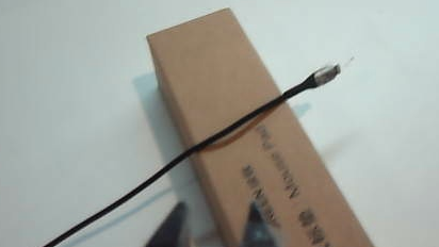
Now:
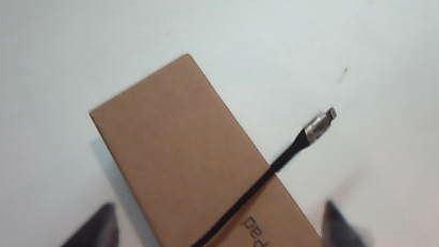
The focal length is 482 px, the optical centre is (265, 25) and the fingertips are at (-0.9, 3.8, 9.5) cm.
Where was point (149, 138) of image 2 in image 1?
[190, 60]
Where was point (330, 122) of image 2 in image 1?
[335, 75]
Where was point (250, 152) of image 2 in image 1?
[268, 82]
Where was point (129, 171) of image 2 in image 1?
[172, 81]
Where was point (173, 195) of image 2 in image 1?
[203, 101]
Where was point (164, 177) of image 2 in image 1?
[198, 88]
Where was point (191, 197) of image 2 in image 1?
[217, 104]
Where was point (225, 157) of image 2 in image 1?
[248, 82]
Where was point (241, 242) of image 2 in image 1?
[252, 141]
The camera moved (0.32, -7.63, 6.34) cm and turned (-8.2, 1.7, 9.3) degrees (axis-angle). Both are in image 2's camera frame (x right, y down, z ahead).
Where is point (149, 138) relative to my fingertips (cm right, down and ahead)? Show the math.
Same point in image 1: (190, 60)
Lens distortion: small
Corrected for the turn = (190, 60) rotated by (8.2, -1.7, -9.3) degrees = (177, 4)
Parallax in y = 4 − 138 = -134 px
Pixels from centre = 4 − 25 = -21 px
Depth = (focal length × move down − pixels from centre × move ahead) / parallax = (482 × (-7.63) − (-21) × 6.34) / (-134) = (-3677.66 − (-133.14)) / (-134) = -3544.52 / (-134) = 26.5 cm
Right of the camera = (x − centre x) × depth / focal length = (149 − 265) × 26.5 / 482 = -6.4 cm
Down from the camera = (y − centre y) × depth / focal length = (138 − 25) × 26.5 / 482 = 6.2 cm
From the fingertips = (right, down, depth) − fingertips = (-6.4, 6.2, 26.5) − (-0.9, 3.8, 9.5) = (-5.5, 2.4, 17.0) cm
Between the fingers? no
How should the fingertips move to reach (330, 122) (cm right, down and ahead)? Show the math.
Same point in image 1: (335, 75)
Lens distortion: small
Corrected for the turn = (335, 75) rotated by (8.2, -1.7, -9.3) degrees = (322, -5)
Parallax in y = -5 − 122 = -127 px
Pixels from centre = -5 − 25 = -30 px
Depth = (focal length × move down − pixels from centre × move ahead) / parallax = (482 × (-7.63) − (-30) × 6.34) / (-127) = (-3677.66 − (-190.2)) / (-127) = -3487.46 / (-127) = 27.5 cm
Right of the camera = (x − centre x) × depth / focal length = (330 − 265) × 27.5 / 482 = 3.7 cm
Down from the camera = (y − centre y) × depth / focal length = (122 − 25) × 27.5 / 482 = 5.5 cm
From the fingertips = (right, down, depth) − fingertips = (3.7, 5.5, 27.5) − (-0.9, 3.8, 9.5) = (4.6, 1.7, 18.0) cm
Between the fingers? no
